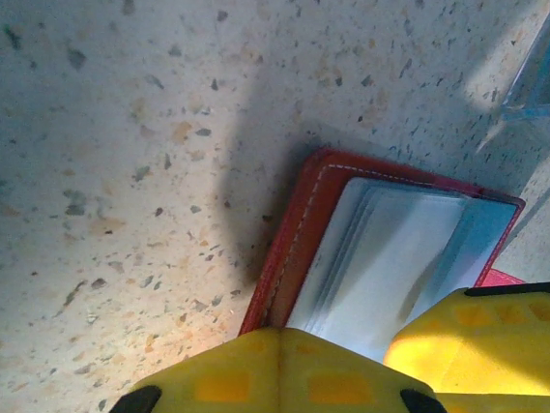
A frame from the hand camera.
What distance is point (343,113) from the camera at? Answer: 8.4 cm
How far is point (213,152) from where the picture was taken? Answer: 6.8 cm
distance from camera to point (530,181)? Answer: 19.4 cm
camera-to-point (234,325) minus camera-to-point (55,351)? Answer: 2.9 cm
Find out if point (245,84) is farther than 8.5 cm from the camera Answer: no
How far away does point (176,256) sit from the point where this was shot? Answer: 7.3 cm
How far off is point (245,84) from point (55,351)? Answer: 5.8 cm
